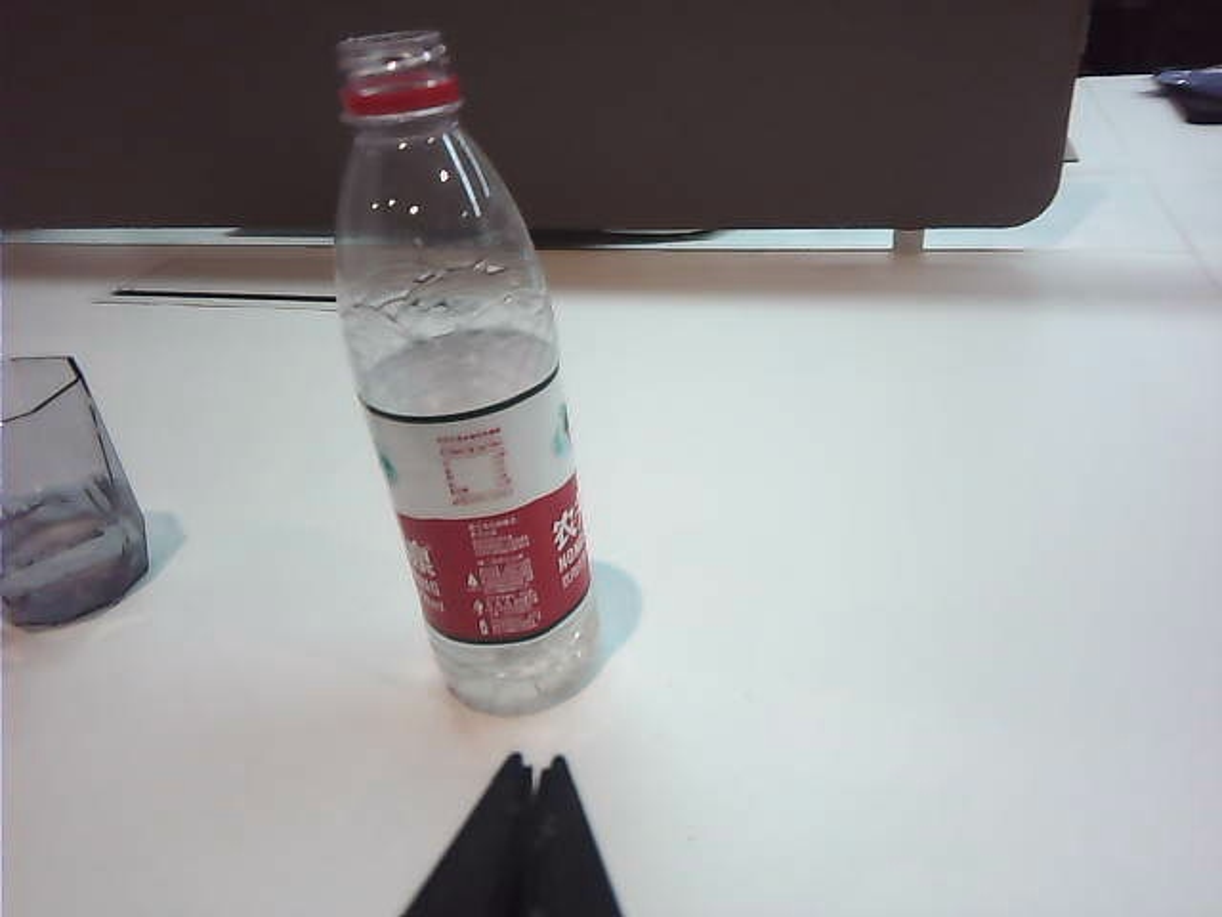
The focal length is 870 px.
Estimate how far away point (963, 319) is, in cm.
57.8
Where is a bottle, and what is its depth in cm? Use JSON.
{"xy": [440, 276], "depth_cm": 24.2}
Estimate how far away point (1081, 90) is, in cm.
113.6
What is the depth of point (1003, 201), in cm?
64.1
